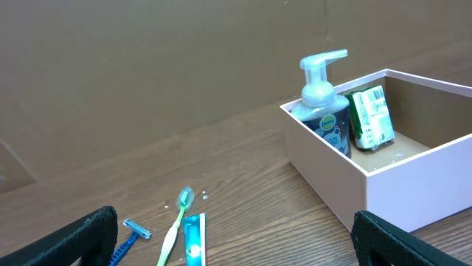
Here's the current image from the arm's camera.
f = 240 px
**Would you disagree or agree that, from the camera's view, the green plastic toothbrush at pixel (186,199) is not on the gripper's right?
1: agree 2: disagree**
1: agree

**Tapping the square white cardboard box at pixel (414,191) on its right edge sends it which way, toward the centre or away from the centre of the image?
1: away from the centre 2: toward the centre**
2: toward the centre

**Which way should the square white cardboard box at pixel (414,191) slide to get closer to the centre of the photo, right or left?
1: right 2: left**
2: left

